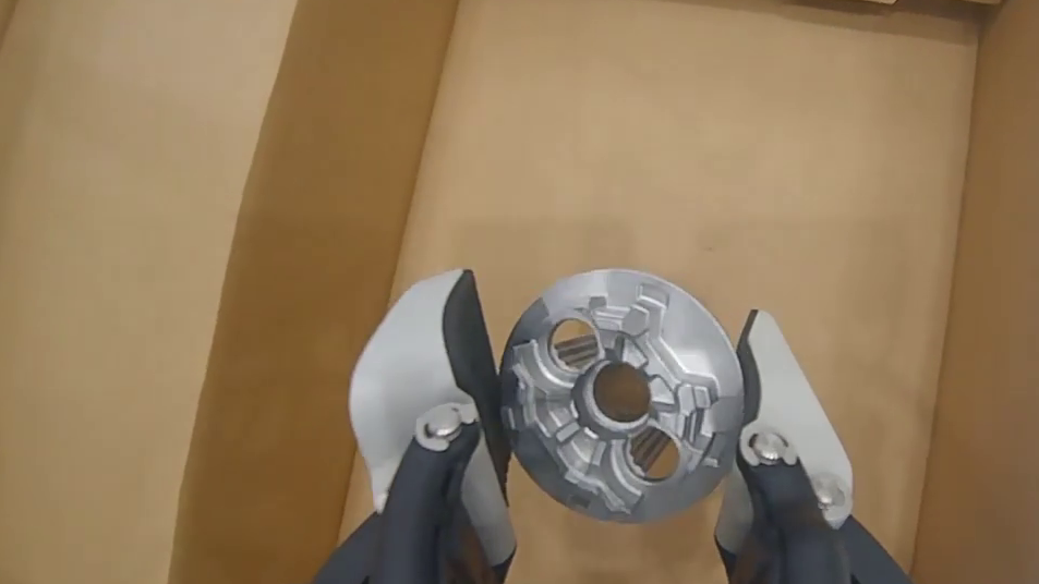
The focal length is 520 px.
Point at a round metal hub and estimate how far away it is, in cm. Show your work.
Location: (613, 424)
Endpoints: (623, 270), (623, 522)
Apparent size = 522 - 270 = 252 px
Real size: about 5.6 cm
Depth = focal length * real size / apparent size = 520 * 5.6 / 252 = 11.6 cm
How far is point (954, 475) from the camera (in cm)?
16.6
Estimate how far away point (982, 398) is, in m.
0.16
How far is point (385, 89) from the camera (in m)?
0.18
